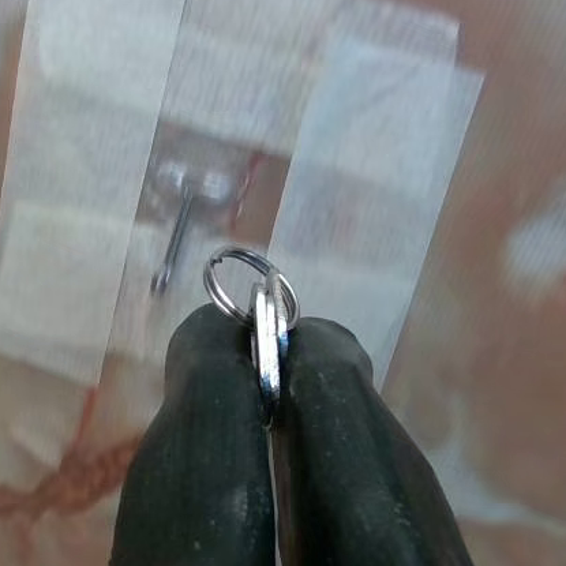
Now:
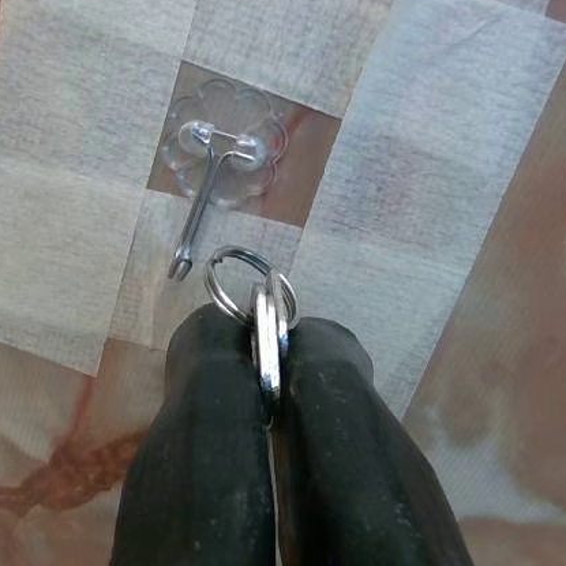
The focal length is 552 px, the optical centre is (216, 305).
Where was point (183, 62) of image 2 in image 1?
[160, 118]
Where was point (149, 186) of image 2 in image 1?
[136, 220]
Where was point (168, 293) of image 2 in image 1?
[155, 312]
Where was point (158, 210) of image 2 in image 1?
[145, 240]
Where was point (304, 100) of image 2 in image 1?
[260, 145]
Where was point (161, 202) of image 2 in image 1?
[147, 233]
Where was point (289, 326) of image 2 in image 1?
on the gripper
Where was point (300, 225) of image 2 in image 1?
[264, 248]
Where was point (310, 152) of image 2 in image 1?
[268, 186]
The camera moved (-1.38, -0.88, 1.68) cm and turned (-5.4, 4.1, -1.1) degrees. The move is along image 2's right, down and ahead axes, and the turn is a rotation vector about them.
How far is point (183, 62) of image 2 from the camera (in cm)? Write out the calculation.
In image 1: (160, 118)
Lens distortion: small
Without the rotation = (160, 118) rotated by (5.4, -4.1, 1.1) degrees = (121, 54)
Parallax in x = 121 − 183 = -62 px
Pixels from centre = 121 − 216 = -95 px
Depth = (focal length × move right − pixels from centre × move ahead) / parallax = (552 × (-1.38) − (-95) × 1.68) / (-62) = (-761.76 − (-159.6)) / (-62) = -602.16 / (-62) = 9.7 cm
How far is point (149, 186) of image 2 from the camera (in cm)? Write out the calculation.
In image 1: (136, 220)
Lens distortion: small
Without the rotation = (136, 220) rotated by (5.4, -4.1, 1.1) degrees = (95, 162)
Parallax in x = 95 − 149 = -54 px
Pixels from centre = 95 − 216 = -121 px
Depth = (focal length × move right − pixels from centre × move ahead) / parallax = (552 × (-1.38) − (-121) × 1.68) / (-54) = (-761.76 − (-203.28)) / (-54) = -558.48 / (-54) = 10.3 cm
